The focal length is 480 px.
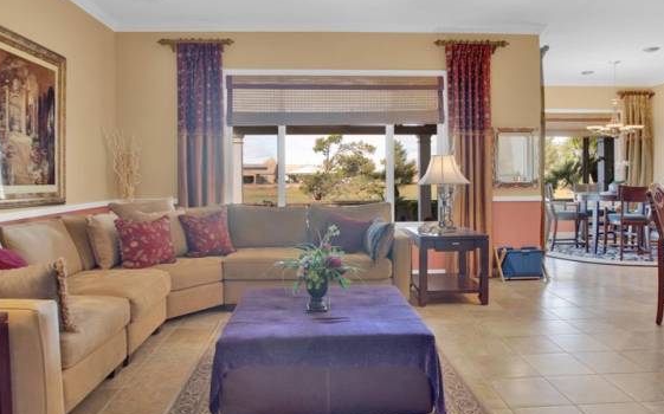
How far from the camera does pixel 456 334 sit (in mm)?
3597

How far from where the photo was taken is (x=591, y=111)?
28.2 feet

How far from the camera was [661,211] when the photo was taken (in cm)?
360

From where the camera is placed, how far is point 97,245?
3835 mm

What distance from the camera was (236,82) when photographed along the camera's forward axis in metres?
5.54

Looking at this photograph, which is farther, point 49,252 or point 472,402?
point 49,252

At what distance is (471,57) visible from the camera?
17.9 ft

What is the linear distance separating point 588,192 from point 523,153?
2.90 metres

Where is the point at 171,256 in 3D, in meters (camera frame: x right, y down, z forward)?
(-1.32, 0.40, 4.03)

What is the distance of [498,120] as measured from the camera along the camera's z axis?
18.5 feet

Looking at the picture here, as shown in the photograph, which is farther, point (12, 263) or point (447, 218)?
point (447, 218)

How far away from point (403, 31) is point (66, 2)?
3419mm

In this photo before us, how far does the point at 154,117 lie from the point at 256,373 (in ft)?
13.1

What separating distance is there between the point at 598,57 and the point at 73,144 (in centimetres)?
689

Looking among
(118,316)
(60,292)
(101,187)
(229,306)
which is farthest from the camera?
(101,187)

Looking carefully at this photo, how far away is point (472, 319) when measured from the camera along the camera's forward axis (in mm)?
3947

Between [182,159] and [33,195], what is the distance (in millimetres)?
1654

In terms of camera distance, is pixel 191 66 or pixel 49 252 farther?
pixel 191 66

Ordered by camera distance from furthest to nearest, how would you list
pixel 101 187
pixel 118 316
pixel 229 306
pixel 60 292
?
1. pixel 101 187
2. pixel 229 306
3. pixel 118 316
4. pixel 60 292

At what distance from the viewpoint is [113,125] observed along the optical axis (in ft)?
17.8

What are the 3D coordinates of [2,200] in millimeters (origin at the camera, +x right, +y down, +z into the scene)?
(-2400, -51, 3607)

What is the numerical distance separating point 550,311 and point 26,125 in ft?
15.1

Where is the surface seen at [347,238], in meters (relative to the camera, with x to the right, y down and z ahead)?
(0.15, 0.29, 4.53)
